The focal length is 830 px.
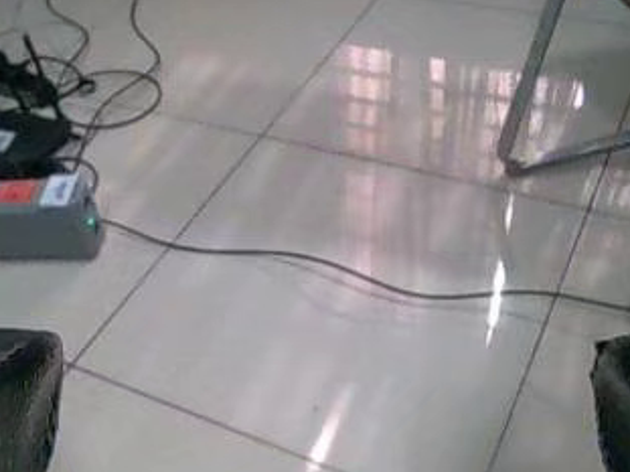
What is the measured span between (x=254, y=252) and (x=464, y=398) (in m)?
0.364

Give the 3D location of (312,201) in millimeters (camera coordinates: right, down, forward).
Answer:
(-4, -49, 1218)

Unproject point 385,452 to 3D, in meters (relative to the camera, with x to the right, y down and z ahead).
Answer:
(0.079, 0.243, 0.918)

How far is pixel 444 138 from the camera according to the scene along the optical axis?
1299 millimetres

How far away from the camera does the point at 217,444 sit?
37.02 inches

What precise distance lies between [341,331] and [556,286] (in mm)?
279

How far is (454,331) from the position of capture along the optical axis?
3.375 feet

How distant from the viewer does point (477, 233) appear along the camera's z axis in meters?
1.146

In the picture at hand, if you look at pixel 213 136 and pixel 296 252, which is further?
pixel 213 136

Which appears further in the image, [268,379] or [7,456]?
[268,379]

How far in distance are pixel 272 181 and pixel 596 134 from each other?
1.618 ft

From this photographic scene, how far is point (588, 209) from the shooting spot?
1160 millimetres

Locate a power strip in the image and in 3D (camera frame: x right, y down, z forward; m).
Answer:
(31, 211), at (-0.390, -0.033, 1.118)

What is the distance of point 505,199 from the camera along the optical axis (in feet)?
3.895

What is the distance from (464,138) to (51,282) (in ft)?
2.148

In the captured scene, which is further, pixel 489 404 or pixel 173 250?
pixel 173 250

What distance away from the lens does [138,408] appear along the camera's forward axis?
98.3cm

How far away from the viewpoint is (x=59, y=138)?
1.343 m
